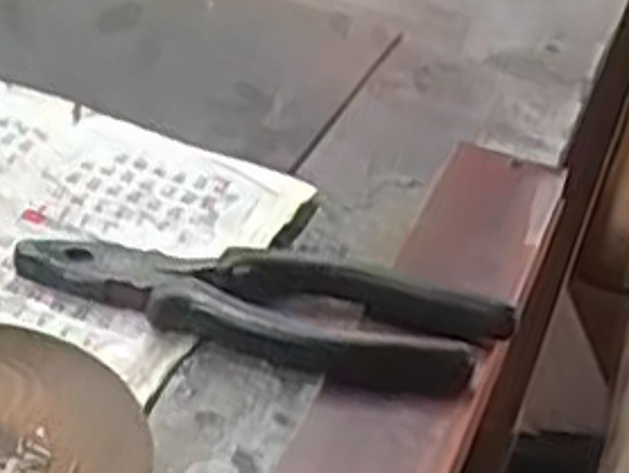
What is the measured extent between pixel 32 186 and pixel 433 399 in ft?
0.598

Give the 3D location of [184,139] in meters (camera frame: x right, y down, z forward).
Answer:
(-0.054, -0.040, 0.538)

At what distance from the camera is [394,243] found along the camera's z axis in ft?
1.623

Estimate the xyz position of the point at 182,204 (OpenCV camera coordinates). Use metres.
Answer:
(-0.051, -0.012, 0.500)

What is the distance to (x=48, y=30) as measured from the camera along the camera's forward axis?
0.601 metres

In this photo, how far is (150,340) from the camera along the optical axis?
432 mm

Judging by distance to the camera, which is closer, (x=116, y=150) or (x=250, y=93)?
(x=116, y=150)

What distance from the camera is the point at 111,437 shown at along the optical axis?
0.372 m

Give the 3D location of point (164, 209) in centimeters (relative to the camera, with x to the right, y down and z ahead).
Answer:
(-5.8, -1.0, 49.8)

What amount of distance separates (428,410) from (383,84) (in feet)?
0.765

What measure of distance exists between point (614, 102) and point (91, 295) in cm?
55.2

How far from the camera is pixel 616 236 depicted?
1628mm

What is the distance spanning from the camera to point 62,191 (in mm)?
500

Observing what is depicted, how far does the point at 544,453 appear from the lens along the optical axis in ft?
4.118

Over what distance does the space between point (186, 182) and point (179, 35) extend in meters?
0.144

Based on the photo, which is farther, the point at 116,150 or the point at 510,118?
the point at 510,118

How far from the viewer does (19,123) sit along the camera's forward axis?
1.746 feet

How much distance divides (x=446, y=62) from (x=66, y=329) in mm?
279

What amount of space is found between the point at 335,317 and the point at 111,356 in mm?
83

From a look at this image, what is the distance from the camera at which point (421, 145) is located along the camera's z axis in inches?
22.99
